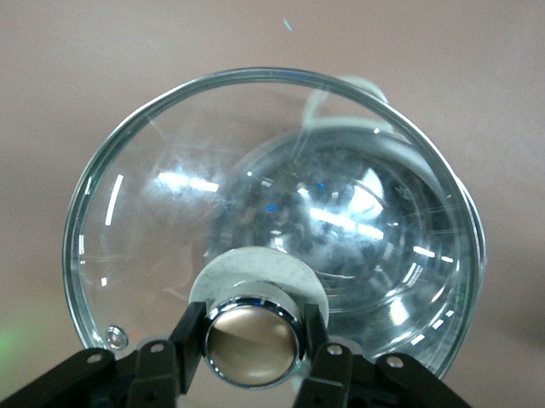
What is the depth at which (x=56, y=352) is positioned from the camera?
19.20 inches

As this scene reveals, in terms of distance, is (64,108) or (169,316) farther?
(64,108)

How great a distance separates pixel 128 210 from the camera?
0.725 feet

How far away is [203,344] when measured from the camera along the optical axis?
139 mm

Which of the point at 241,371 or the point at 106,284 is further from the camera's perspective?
the point at 106,284

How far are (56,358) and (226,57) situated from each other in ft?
1.626

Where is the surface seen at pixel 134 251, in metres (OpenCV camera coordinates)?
(-0.095, 0.030, 0.224)

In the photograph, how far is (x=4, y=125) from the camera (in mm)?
422

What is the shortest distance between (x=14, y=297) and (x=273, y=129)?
447 millimetres

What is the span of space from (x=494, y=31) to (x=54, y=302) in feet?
2.103

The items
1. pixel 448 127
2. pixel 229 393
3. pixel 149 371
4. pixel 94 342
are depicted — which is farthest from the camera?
pixel 229 393

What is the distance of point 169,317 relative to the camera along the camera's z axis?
21.9 centimetres

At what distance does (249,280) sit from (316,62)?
0.942ft

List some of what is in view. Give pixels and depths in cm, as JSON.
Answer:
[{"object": "pot", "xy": [375, 213], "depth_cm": 24.2}]

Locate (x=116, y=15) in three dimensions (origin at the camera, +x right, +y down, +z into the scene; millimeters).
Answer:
(-183, -222, 377)

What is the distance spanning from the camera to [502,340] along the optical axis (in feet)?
1.314

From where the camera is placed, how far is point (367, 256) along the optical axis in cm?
25.4

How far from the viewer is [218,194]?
237 millimetres
